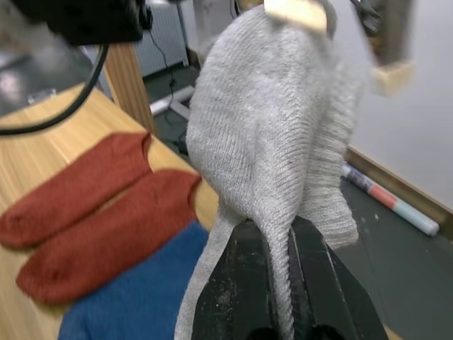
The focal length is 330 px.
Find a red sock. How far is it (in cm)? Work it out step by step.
Location: (111, 165)
Endpoints: (0, 242), (150, 139)
Size in the image = √((150 - 0)² + (242 - 139)²) = 182 px
True size ≈ 19.2 cm
Distance from the camera = focal length × true size / size in the image = 330 × 19.2 / 182 = 34.8 cm
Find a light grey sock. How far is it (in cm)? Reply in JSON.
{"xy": [272, 75], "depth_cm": 9.9}
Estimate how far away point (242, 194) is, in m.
0.097
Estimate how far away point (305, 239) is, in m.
0.075
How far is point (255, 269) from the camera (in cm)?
6.7
